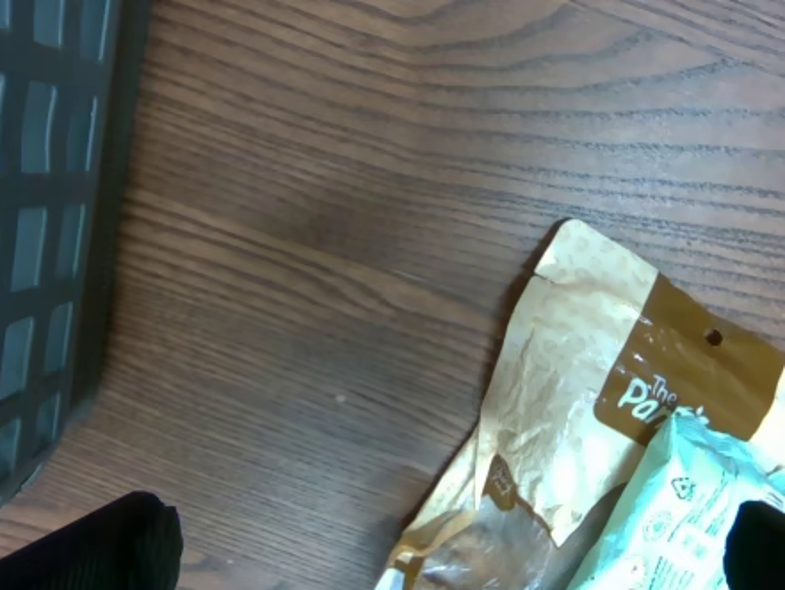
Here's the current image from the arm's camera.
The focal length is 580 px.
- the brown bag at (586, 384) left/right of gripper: right
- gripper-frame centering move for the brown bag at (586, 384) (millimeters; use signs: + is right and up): 54, -44
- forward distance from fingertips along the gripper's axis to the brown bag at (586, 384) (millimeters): 115
